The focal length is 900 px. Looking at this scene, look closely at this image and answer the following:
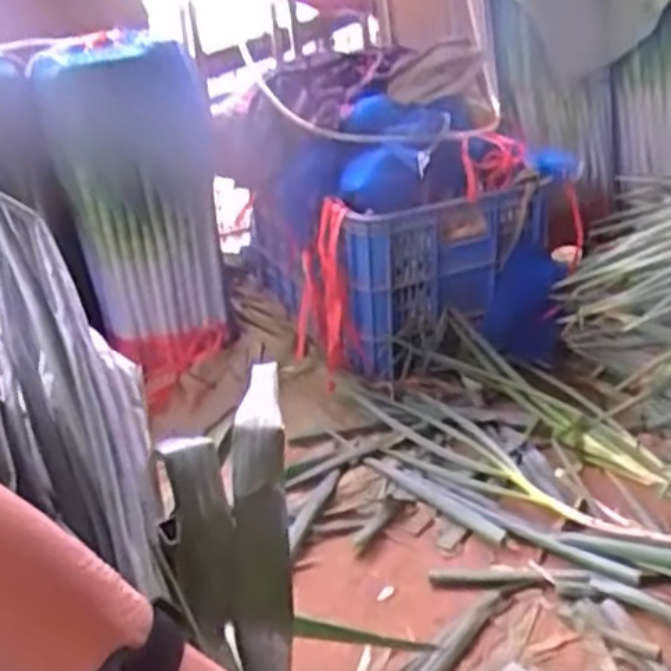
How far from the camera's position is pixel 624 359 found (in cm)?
140.8

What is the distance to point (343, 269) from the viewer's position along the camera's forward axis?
1.426 m

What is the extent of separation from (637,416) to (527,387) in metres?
0.172

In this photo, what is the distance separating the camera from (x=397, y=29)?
1.534 m

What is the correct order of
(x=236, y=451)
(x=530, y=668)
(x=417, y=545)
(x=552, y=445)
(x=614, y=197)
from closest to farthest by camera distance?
1. (x=236, y=451)
2. (x=530, y=668)
3. (x=417, y=545)
4. (x=552, y=445)
5. (x=614, y=197)

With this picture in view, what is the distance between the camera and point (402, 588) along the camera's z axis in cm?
113.4

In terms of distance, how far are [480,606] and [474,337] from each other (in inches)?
20.44

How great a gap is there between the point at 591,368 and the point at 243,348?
626 mm

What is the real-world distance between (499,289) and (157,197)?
58.4 cm

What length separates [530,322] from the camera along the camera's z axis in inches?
59.38

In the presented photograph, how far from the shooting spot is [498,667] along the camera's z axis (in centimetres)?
101.9

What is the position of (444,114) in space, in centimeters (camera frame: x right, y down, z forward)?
(17.2, -34.8, 140.8)

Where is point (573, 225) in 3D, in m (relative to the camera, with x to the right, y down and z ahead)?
(0.418, -0.194, 1.565)

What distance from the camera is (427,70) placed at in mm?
1449

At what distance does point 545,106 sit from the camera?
65.29 inches

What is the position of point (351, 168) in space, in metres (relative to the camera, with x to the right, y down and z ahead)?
(0.025, -0.260, 1.394)

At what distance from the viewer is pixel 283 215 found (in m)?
1.498

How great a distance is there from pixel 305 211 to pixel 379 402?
33.5 cm

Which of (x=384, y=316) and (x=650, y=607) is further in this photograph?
(x=384, y=316)

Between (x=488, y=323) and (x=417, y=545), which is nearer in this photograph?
(x=417, y=545)

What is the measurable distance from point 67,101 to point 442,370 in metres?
0.725

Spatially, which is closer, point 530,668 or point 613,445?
point 530,668

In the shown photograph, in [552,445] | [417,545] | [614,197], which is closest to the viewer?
[417,545]
